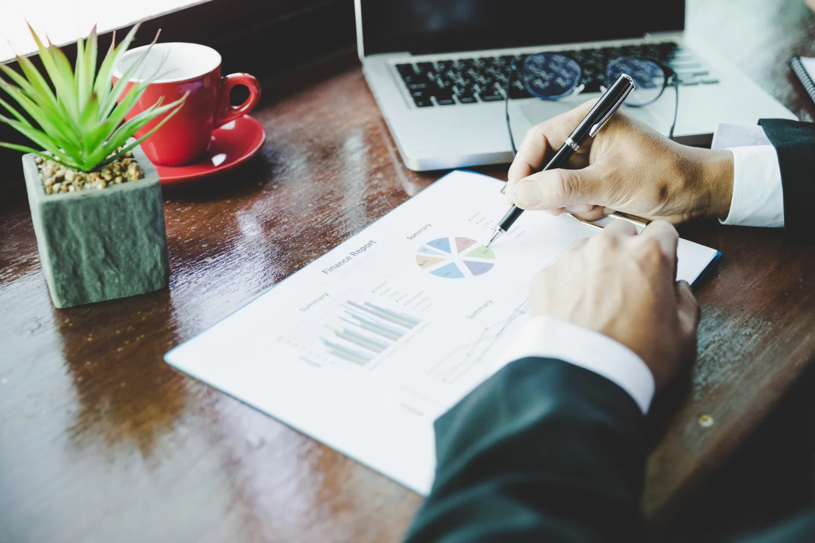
Which one is physically bigger: the eyeglasses, or the laptop keyboard?
1) the eyeglasses 2) the laptop keyboard
Answer:
2)
For a two-finger grasp, how wide is the black pen?
Answer:
1.0 centimetres
The gray planter box: how wide?
1) 12.1 centimetres 2) 8.0 centimetres
Answer:
2)
